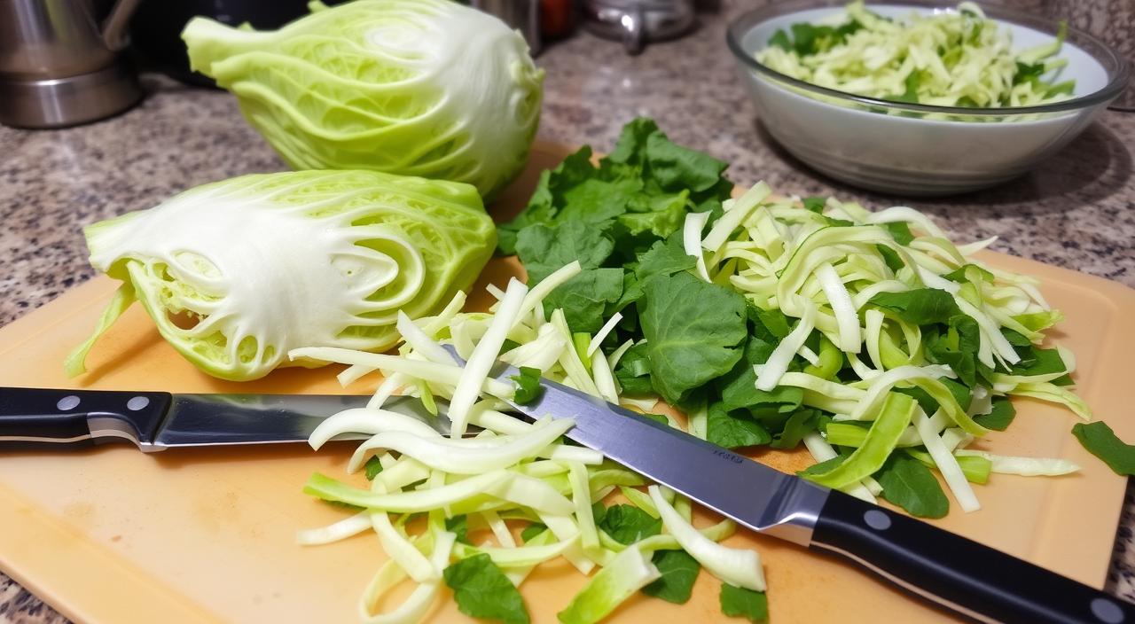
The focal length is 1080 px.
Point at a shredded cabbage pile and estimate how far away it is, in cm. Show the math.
Position in the image: (888, 337)
Edge pixels: (692, 214), (1073, 470)
Size in pixels = √((1073 − 692)² + (470 − 214)²) = 459 px
Actual size ≈ 19.5 cm
Depth = focal length × actual size ÷ size in pixels = 1080 × 19.5 ÷ 459 = 45.9 cm
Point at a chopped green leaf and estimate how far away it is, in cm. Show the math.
Position in the image: (690, 331)
Edge pixels: (679, 401), (692, 276)
Size in pixels = √((692 − 679)² + (401 − 276)²) = 126 px
Actual size ≈ 5.2 cm
Depth = focal length × actual size ÷ size in pixels = 1080 × 5.2 ÷ 126 = 44.6 cm
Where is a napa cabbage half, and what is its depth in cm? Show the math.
Position in the image: (292, 263)
Edge pixels: (94, 267), (493, 236)
Size in pixels = √((493 − 94)² + (267 − 236)²) = 400 px
Actual size ≈ 17.4 cm
Depth = focal length × actual size ÷ size in pixels = 1080 × 17.4 ÷ 400 = 47.0 cm
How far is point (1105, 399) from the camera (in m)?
0.480
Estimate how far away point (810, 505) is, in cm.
39.6
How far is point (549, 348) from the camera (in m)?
0.459
